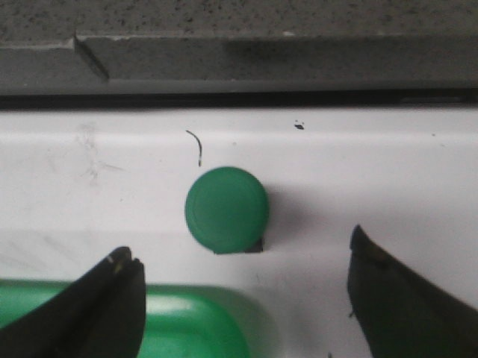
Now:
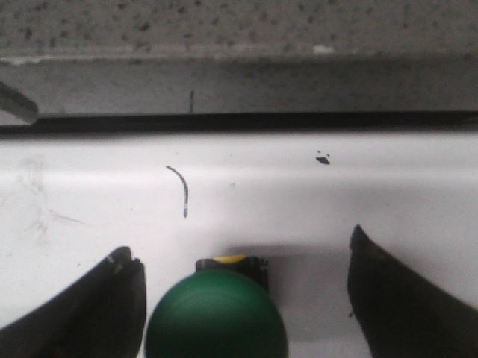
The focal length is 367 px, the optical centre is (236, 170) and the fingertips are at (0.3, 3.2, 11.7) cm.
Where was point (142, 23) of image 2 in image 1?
[188, 18]
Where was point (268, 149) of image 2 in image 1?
[260, 118]
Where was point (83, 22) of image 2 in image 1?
[155, 17]
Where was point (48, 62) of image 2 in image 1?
[134, 39]
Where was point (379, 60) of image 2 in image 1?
[320, 41]
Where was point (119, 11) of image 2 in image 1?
[176, 11]
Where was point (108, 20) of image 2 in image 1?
[169, 15]
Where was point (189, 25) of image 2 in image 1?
[215, 19]
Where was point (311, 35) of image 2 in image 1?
[282, 26]
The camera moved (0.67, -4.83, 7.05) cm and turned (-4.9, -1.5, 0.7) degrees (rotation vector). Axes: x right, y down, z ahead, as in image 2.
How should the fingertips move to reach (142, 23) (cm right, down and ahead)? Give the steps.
Match in image 1: (188, 18)
Lens distortion: small
Without the rotation = (188, 18) rotated by (4.9, 1.5, -0.7) degrees = (194, -19)
Parallax in x = 194 - 142 = 52 px
Pixels from centre = 194 - 236 = -42 px
Depth = (focal length · move right - pixels from centre · move ahead) / parallax = (367 · 0.67 - (-42) · 7.05) / 52 = (245.89 - (-296.1)) / 52 = 541.99 / 52 = 10.4 cm
Right of the camera = (x - centre x) · depth / focal length = (142 - 236) · 10.4 / 367 = -2.7 cm
Down from the camera = (y - centre y) · depth / focal length = (23 - 170) · 10.4 / 367 = -4.2 cm
Offset = (right, down, depth) - fingertips = (-2.7, -4.2, 10.4) - (0.3, 3.2, 11.7) = (-3.0, -7.4, -1.3) cm
Is that point where the fingertips would close? no
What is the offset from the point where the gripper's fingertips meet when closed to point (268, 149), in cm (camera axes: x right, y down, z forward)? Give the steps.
Match in image 1: (260, 118)
Lens distortion: small
Without the rotation = (260, 118) rotated by (4.9, 1.5, -0.7) degrees = (269, 85)
Parallax in y = 85 - 149 = -64 px
Pixels from centre = 85 - 170 = -85 px
Depth = (focal length · move down - pixels from centre · move ahead) / parallax = (367 · (-4.83) - (-85) · 7.05) / (-64) = (-1772.61 - (-599.25)) / (-64) = -1173.36 / (-64) = 18.3 cm
Right of the camera = (x - centre x) · depth / focal length = (268 - 236) · 18.3 / 367 = 1.6 cm
Down from the camera = (y - centre y) · depth / focal length = (149 - 170) · 18.3 / 367 = -1.0 cm
Offset = (right, down, depth) - fingertips = (1.6, -1.0, 18.3) - (0.3, 3.2, 11.7) = (1.3, -4.2, 6.6) cm
Is that point where the fingertips would close? no
